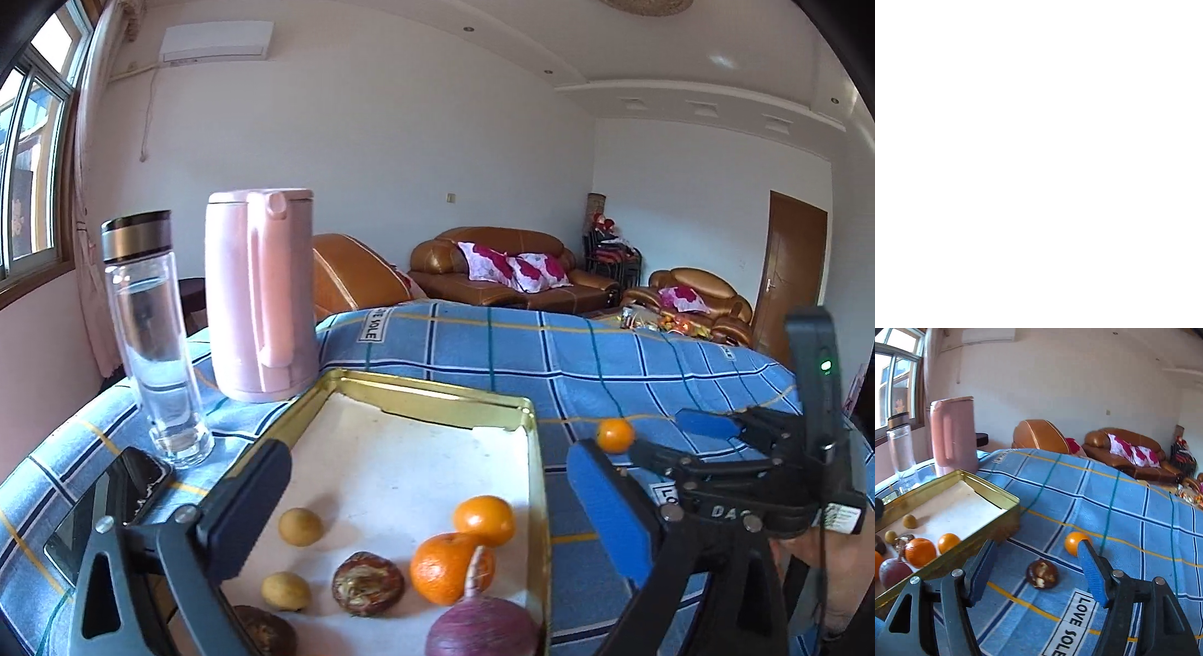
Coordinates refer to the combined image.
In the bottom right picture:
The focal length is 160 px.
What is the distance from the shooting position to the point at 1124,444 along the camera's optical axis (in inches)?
80.97

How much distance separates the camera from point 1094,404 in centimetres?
224.3

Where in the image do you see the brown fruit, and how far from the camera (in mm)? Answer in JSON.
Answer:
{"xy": [1042, 573], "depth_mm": 157}

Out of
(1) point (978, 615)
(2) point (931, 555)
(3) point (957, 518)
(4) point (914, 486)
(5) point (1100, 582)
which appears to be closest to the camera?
(5) point (1100, 582)

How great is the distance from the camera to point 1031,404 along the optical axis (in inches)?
83.36

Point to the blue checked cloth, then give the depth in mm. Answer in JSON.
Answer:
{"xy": [1135, 510], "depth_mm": 274}

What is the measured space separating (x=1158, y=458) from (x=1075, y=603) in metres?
3.423

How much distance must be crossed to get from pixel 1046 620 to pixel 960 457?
0.392 metres

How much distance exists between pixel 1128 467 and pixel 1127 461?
9.6cm

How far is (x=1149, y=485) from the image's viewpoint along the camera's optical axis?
290 millimetres

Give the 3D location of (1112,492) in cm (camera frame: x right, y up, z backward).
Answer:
(15.8, 0.1, -30.7)

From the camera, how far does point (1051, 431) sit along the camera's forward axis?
126.1 cm

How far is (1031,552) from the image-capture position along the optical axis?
209mm

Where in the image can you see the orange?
[1074, 543]

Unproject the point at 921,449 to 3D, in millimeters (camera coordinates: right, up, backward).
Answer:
(-1533, 586, -1556)

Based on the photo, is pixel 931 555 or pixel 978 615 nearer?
pixel 978 615

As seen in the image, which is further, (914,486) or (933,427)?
(914,486)

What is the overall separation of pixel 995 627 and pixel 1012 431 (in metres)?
2.477

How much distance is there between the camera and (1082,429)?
2458 mm

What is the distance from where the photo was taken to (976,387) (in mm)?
1798
